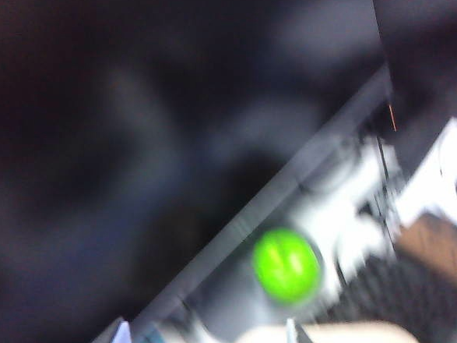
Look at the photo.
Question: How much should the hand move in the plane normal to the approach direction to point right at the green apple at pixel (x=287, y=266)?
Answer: 6.6 cm to the right; 22.4 cm down

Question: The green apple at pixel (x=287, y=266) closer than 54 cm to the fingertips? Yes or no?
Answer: yes

